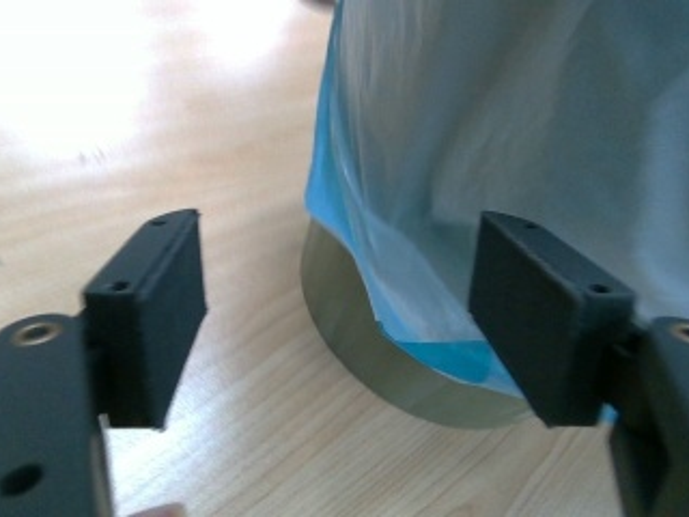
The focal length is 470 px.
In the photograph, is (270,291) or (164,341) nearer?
(164,341)

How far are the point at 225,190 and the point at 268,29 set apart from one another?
207 millimetres

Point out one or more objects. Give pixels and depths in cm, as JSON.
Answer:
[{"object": "bin", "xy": [362, 345], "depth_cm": 20.8}]

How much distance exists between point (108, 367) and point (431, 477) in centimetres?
17.2

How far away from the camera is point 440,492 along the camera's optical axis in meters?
0.204

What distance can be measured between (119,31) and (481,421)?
357 millimetres

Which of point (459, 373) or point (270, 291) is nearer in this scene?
point (459, 373)

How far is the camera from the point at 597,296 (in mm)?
77

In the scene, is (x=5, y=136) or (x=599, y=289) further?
(x=5, y=136)

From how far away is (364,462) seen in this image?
0.661 feet

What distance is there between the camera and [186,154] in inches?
11.07

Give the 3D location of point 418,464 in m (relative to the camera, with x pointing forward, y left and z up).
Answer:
(0.209, -0.032, -0.091)

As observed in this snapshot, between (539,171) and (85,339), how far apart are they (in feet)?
0.319

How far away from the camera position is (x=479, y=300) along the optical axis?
0.361 ft

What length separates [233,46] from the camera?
1.217 ft

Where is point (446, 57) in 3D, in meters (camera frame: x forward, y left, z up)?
(0.117, -0.025, 0.050)

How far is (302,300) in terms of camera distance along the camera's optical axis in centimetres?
24.3

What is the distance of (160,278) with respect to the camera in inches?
3.14
